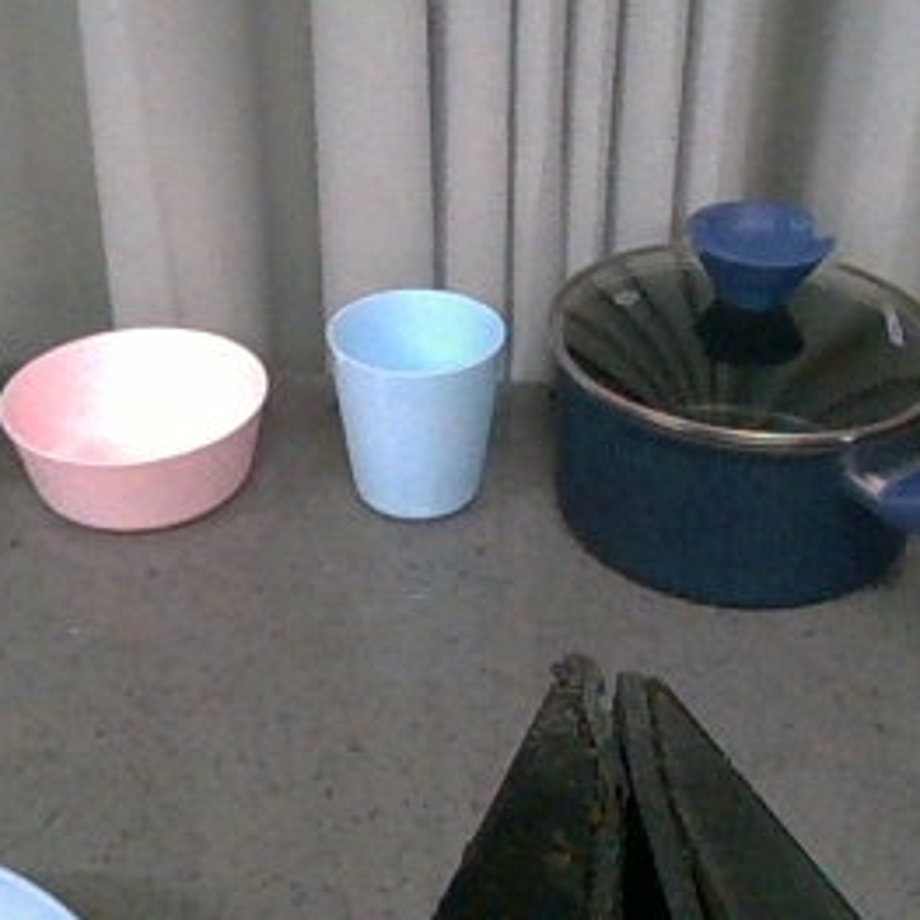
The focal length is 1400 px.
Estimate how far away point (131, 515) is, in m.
0.59
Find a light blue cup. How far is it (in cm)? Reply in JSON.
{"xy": [407, 425], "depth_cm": 57.4}
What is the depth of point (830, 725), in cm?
50.0
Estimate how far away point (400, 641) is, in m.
0.54
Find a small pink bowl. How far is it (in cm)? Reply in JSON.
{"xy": [127, 425], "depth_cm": 65.9}
